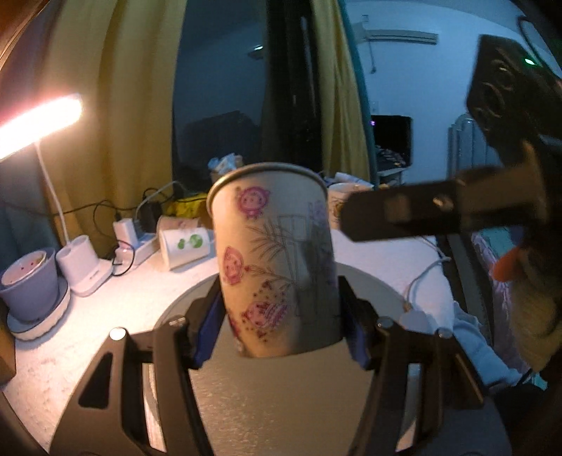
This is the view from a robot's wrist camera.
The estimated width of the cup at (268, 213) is 5.1 centimetres.
